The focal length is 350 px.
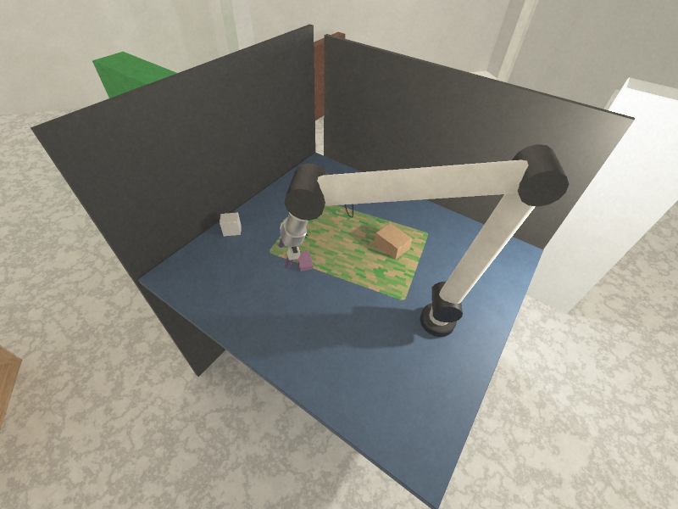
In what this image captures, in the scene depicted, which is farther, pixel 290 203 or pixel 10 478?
pixel 10 478

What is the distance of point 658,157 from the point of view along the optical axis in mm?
1522

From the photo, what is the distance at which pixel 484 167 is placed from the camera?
28.47 inches

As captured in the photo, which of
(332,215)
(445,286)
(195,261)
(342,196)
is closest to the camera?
(342,196)

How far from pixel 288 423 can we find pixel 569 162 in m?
1.716

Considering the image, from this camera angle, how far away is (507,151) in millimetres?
1378

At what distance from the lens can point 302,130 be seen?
170.2 centimetres

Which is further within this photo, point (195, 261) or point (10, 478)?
point (10, 478)

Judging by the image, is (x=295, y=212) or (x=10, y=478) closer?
(x=295, y=212)

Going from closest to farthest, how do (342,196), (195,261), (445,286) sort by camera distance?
(342,196) < (445,286) < (195,261)

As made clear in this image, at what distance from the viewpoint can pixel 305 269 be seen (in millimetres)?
1324

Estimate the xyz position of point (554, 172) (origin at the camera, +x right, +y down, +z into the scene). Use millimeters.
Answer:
(418, -158, 673)

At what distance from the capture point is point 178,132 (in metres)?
1.152

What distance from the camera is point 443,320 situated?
43.25 inches

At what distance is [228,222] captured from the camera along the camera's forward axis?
1383 millimetres

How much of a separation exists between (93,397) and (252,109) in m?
1.706

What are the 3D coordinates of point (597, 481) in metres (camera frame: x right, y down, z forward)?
(1.242, 1.087, 1.666)

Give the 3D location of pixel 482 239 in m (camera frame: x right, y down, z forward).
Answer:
(0.359, -0.037, 0.868)

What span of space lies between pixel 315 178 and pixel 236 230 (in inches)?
29.50

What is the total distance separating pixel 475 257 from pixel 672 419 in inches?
76.53

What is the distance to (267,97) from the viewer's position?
1.411m

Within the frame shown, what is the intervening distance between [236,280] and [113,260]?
168.8 cm

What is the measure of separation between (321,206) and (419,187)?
21.4 cm
